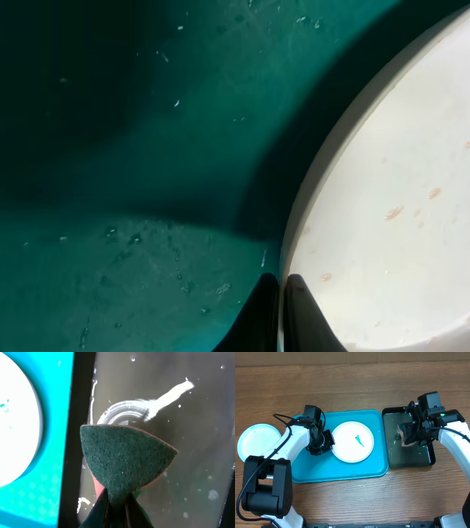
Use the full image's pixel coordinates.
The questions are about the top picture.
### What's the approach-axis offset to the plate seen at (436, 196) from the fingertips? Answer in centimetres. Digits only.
3.6

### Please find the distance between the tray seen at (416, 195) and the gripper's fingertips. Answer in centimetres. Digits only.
6.3

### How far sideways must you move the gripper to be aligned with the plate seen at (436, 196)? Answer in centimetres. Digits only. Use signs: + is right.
6.1

